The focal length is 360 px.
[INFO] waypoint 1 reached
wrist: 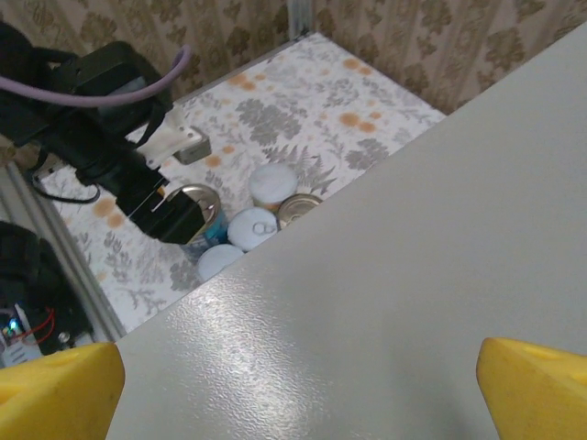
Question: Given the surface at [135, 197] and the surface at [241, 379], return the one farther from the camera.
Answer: The surface at [135, 197]

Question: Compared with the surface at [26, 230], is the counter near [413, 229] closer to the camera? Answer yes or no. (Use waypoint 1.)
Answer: Yes

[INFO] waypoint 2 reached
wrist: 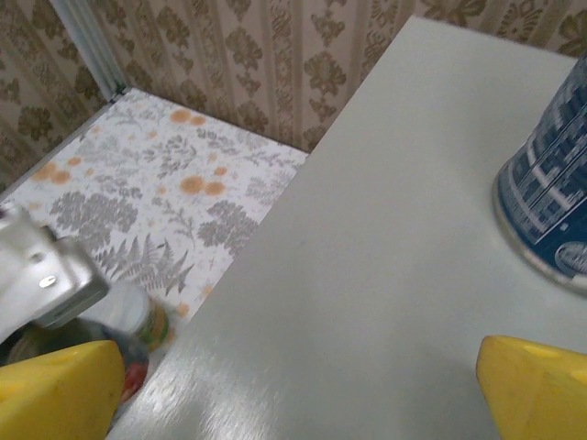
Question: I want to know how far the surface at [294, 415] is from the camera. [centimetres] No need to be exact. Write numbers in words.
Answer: Twelve centimetres

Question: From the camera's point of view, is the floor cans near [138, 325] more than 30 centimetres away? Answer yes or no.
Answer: Yes

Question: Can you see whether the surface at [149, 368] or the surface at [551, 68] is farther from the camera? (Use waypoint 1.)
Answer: The surface at [551, 68]

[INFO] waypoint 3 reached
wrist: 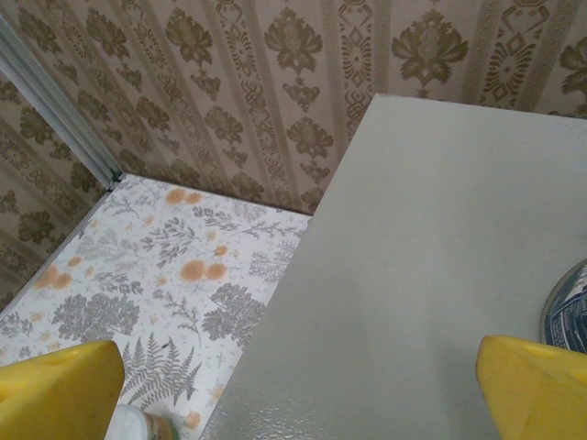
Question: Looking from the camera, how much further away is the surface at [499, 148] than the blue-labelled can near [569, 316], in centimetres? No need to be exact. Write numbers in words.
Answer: Six centimetres

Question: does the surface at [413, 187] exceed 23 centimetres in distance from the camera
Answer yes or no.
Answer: No

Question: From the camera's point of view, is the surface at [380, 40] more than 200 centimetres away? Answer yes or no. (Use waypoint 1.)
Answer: No

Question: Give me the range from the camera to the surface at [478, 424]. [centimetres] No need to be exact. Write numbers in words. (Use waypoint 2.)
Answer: Twelve centimetres

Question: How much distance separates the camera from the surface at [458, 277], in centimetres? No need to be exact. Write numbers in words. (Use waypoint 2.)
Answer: Fifteen centimetres

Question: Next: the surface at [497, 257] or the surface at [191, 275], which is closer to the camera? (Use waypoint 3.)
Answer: The surface at [497, 257]

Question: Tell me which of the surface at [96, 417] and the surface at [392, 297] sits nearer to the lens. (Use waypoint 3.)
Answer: The surface at [96, 417]

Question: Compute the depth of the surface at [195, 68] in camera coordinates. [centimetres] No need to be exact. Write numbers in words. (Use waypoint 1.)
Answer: Eighty-three centimetres

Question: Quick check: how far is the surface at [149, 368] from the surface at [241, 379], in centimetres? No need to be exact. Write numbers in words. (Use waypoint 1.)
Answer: Four centimetres

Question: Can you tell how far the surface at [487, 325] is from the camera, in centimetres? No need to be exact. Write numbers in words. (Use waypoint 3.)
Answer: Thirteen centimetres

